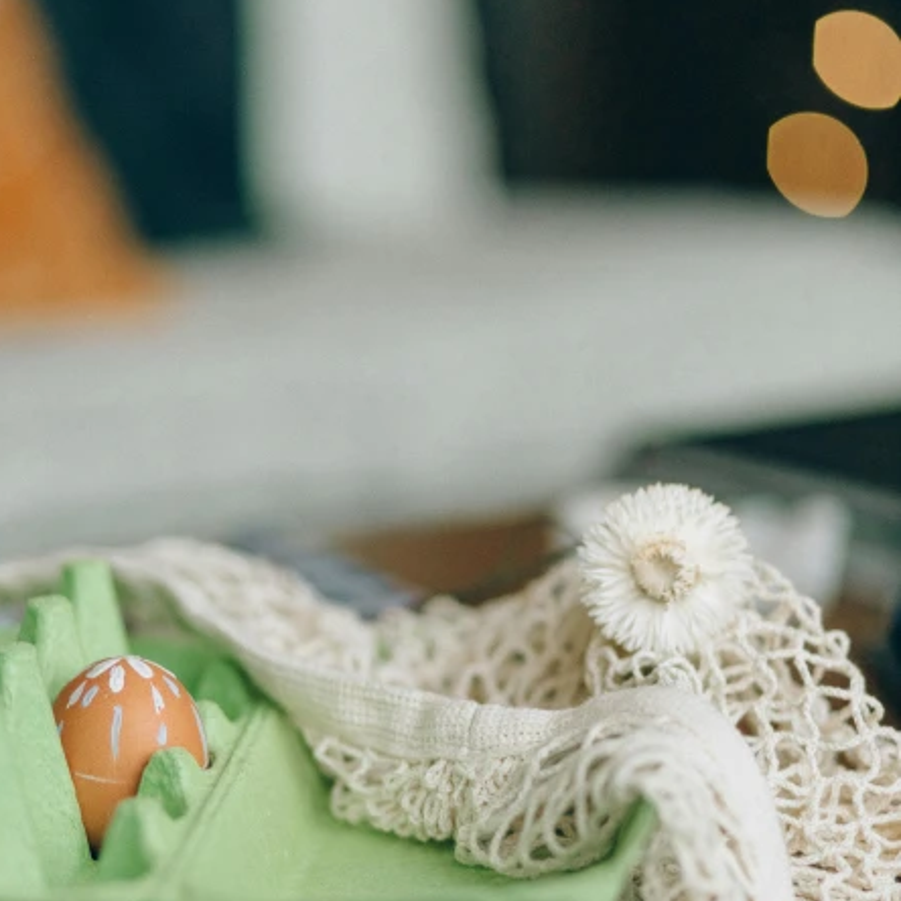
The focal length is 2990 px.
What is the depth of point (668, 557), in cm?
78.1
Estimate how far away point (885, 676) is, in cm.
96.6
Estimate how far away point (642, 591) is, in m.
0.787
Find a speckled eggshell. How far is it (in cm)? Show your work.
Pixel: (122, 731)
Edges: (88, 841), (157, 664)
Span in the image = √((157 − 88)² + (841 − 664)²) = 190 px
Physical span ≈ 5.0 cm
Distance = focal length × physical span / span in the image = 2990 × 5.0 / 190 = 78.7 cm
